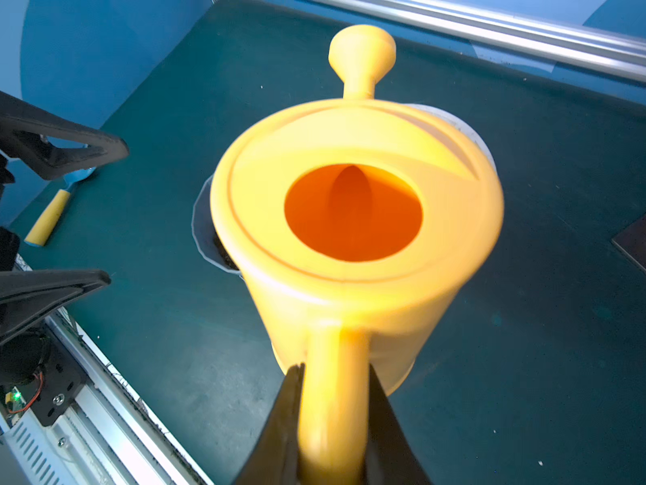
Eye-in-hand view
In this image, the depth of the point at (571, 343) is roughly 33.4 cm.
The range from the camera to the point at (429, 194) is 8.7 cm.
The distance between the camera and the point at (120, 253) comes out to 46.3 cm.
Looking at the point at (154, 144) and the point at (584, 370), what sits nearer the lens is the point at (584, 370).
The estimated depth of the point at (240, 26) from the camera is 62.7 cm.
